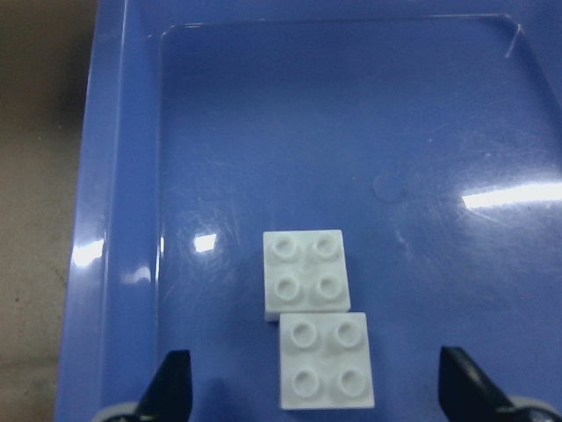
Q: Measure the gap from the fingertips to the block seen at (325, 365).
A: Close to 0.019 m.
